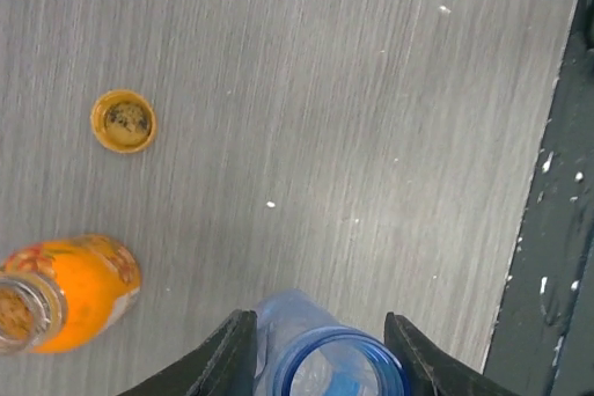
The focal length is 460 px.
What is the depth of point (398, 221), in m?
0.340
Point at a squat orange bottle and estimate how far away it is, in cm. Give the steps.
Position in the image: (56, 294)
Endpoints: (36, 244), (63, 351)
Apparent size = √((63 - 36)² + (351 - 244)²) = 110 px
Actual size ≈ 5.9 cm
Distance = focal length · actual size / apparent size = 460 · 5.9 / 110 = 24.7 cm
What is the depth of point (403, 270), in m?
0.345
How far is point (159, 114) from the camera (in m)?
0.309
